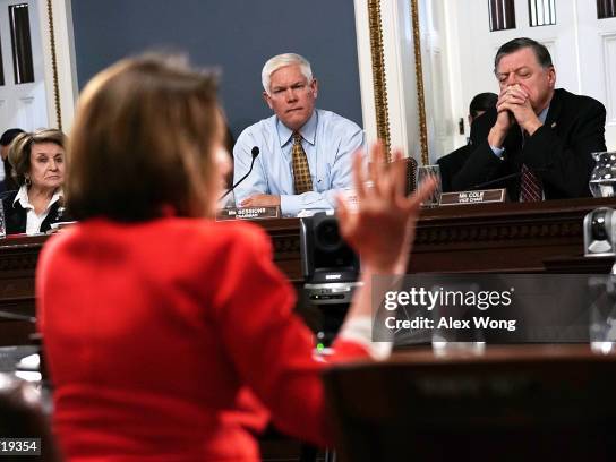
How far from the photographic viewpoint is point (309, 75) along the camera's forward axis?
377 inches

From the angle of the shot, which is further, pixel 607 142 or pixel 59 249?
pixel 607 142

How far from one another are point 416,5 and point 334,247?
23.6 ft

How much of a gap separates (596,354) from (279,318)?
0.48 metres

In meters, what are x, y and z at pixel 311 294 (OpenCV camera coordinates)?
(0.01, 0.14, 5.46)

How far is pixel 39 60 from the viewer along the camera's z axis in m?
17.0

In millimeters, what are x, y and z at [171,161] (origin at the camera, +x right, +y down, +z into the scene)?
(-154, -79, 2826)

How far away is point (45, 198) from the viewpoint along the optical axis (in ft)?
30.9

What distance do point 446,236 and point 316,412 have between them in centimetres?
472

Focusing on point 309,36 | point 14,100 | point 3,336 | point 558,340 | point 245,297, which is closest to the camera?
point 245,297

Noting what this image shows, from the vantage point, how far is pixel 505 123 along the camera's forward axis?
8.37 meters

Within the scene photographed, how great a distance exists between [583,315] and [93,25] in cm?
816

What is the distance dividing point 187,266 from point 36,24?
14393mm

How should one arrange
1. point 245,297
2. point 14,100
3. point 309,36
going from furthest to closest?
point 14,100
point 309,36
point 245,297

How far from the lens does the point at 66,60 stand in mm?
12790

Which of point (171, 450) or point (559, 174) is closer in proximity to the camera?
point (171, 450)

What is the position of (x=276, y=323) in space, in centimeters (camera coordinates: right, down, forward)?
(-3, 10, 270)

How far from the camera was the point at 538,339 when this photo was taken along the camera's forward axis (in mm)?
5289

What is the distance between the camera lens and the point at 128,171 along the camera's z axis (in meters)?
2.83

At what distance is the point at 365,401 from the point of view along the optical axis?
2488 millimetres

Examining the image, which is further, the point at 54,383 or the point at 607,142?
the point at 607,142

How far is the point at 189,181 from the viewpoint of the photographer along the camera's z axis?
286 centimetres

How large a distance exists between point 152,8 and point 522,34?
2227 millimetres
